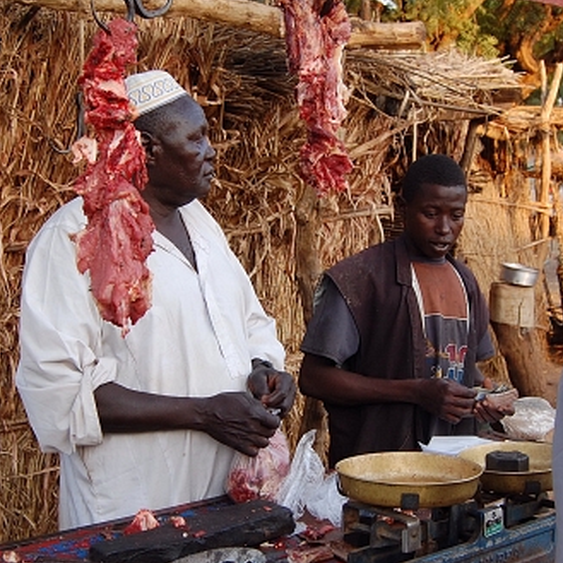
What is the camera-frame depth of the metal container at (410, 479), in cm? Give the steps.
Opposite edges: (336, 472), (483, 472)
Actual size parallel to the image plane: about 37.5 cm
Size in pixels = 483 - 336 = 147 px
Focal length: about 970 px
Distance = focal length * actual size / size in pixels = 970 * 37.5 / 147 = 247.4 cm
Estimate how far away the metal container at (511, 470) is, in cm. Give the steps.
Opposite edges: (459, 456), (552, 454)
Actual size parallel to the image plane: about 23.8 cm
Size in pixels = sqrt((552 - 459)^2 + (456 - 454)^2) = 93 px
Distance = focal length * actual size / size in pixels = 970 * 23.8 / 93 = 248.2 cm
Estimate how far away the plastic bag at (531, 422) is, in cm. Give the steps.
Opposite edges: (500, 420), (554, 420)
Actual size parallel to the image plane: about 18.7 cm
Size in pixels = 554 - 500 = 54 px
Distance = focal length * actual size / size in pixels = 970 * 18.7 / 54 = 335.9 cm
